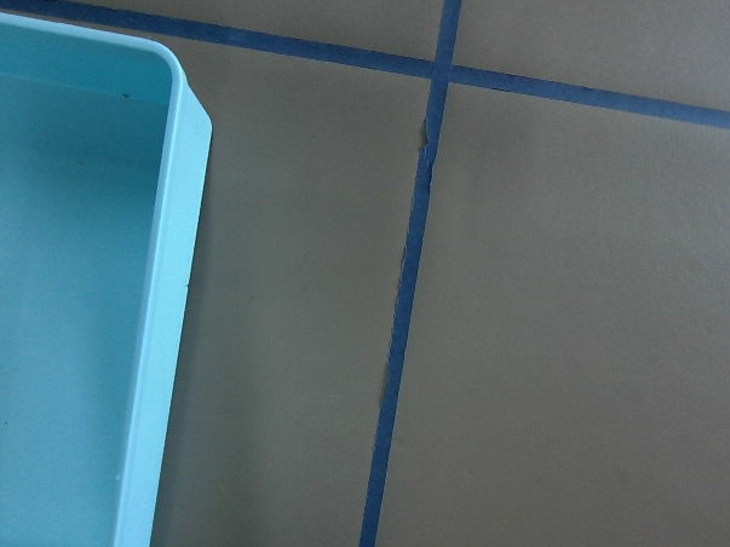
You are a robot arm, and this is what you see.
Judging by eye, the spot at (126, 86) is 29.5 centimetres from the camera.
Going straight from the spot at (126, 86) to the spot at (96, 506) covers 24.8 centimetres.
Along the camera's viewing axis, the spot at (99, 390) is 33.5 centimetres out.
